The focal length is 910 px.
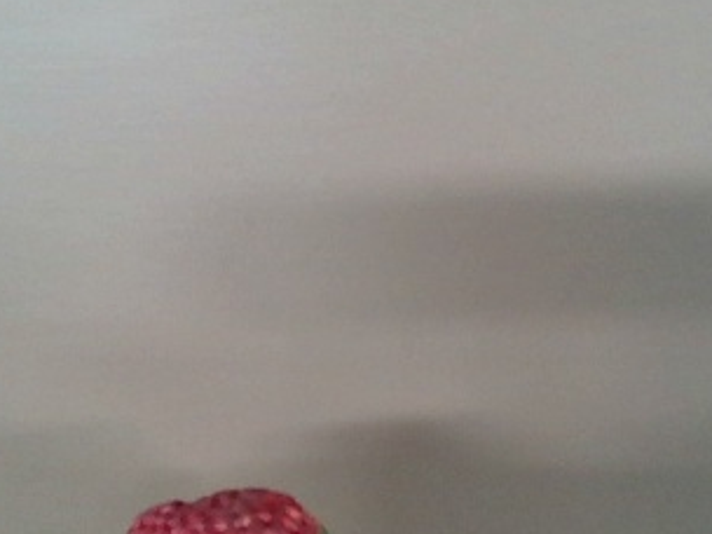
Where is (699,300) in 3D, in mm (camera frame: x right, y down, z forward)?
(82, 8, 221)

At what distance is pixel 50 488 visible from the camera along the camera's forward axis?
0.236 metres

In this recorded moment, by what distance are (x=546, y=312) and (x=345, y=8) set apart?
87 mm

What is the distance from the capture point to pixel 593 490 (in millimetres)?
230

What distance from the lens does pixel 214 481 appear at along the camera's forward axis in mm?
234

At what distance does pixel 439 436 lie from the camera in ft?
0.752

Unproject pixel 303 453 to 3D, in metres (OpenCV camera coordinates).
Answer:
(-0.014, 0.048, 0.231)

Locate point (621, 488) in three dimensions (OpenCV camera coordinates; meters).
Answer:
(0.066, 0.056, 0.230)

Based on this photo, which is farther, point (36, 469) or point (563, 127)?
point (36, 469)

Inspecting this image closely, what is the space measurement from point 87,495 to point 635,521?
5.57 inches

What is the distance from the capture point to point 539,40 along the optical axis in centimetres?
21.1

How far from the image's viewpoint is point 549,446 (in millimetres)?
229

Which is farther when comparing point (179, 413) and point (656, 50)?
point (179, 413)

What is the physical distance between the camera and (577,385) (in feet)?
0.740

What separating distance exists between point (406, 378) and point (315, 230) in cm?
4.3

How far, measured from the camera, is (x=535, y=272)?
0.724ft

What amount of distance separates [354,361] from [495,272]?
4.1 centimetres

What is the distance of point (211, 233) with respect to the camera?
0.222m

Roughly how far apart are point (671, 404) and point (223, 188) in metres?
0.121

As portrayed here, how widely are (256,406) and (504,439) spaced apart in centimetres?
6.3

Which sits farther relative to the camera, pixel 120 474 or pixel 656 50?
pixel 120 474
